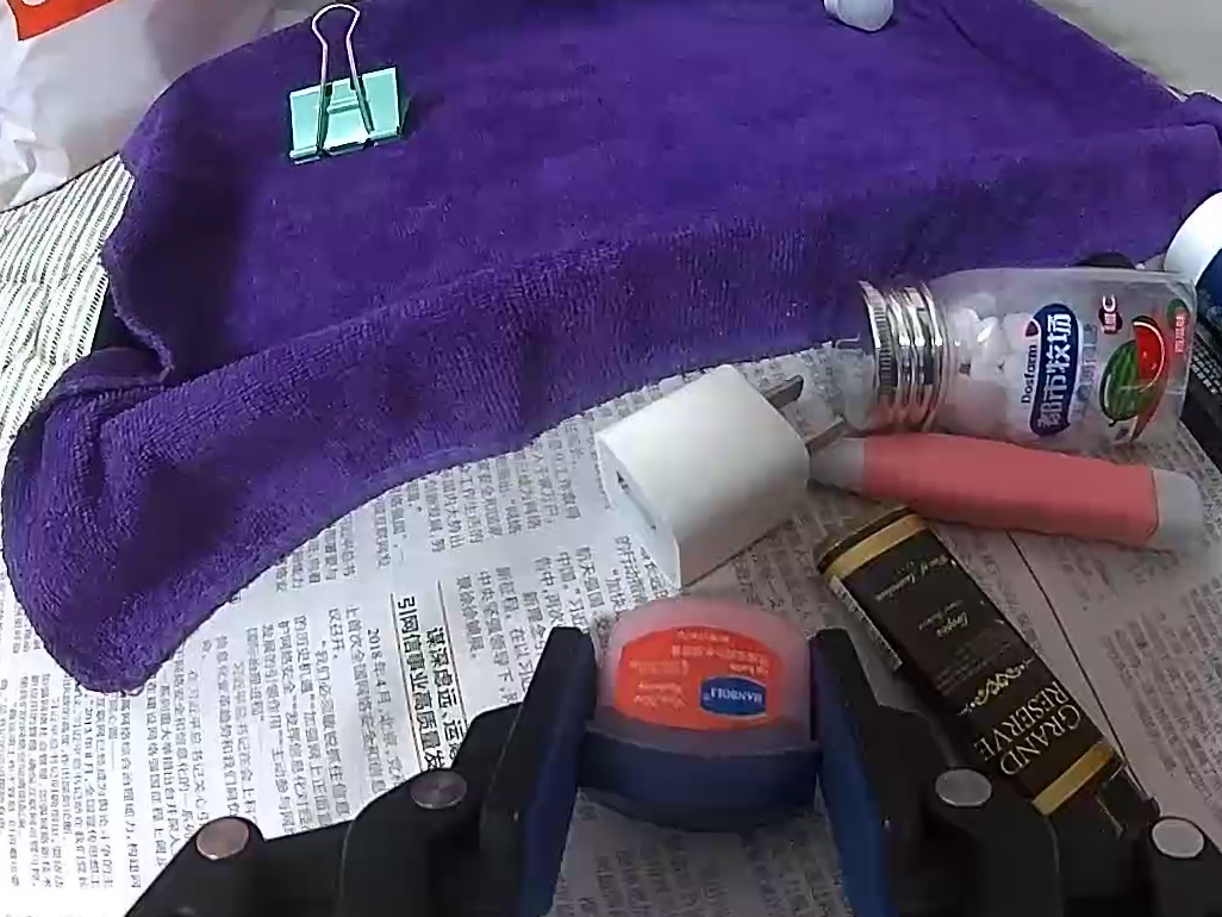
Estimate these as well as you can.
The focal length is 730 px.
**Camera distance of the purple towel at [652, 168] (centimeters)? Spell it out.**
twenty centimetres

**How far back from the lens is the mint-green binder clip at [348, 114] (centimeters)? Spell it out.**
twenty-one centimetres

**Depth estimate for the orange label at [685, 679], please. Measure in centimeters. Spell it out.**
ten centimetres

